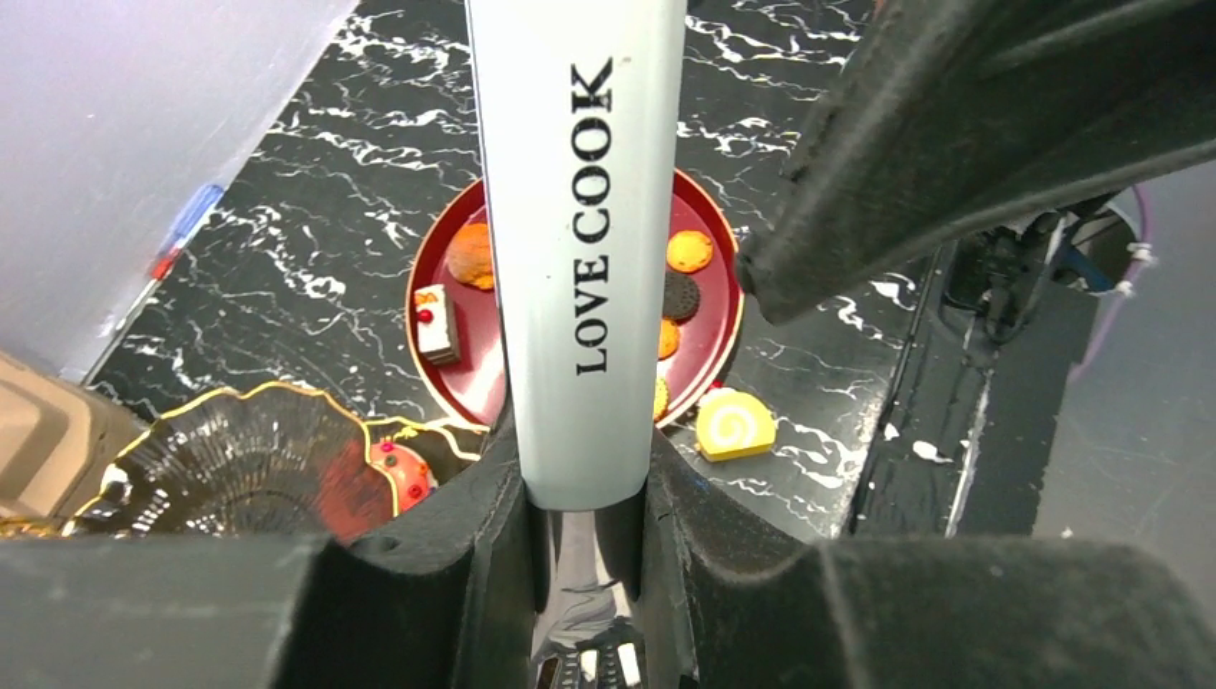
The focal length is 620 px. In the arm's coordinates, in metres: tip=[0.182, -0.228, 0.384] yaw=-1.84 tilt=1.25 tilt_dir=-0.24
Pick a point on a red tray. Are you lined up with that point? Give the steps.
Red tray: at (466, 383)
Where the gripper would land, going straight down: (586, 424)
Offset right in the picture ≈ -0.152 m
Offset up in the picture ≈ 0.138 m
Picture right, in the arm's axes = (cos(yaw), sin(yaw)) = (cos(-1.84), sin(-1.84)) = (-0.266, -0.964)
Picture up, in the arm's axes = (-sin(yaw), cos(yaw)) = (0.964, -0.266)
Move = offset right * picture right + offset up * picture up = -0.152 * (-0.266, -0.964) + 0.138 * (0.964, -0.266) = (0.173, 0.110) m
New position = tip + move = (0.182, -0.228) + (0.173, 0.110) = (0.355, -0.118) m
Distance to move = sqrt(0.173^2 + 0.110^2) = 0.205 m
Lined up (within 0.02 m)? 0.205 >= 0.02, so no
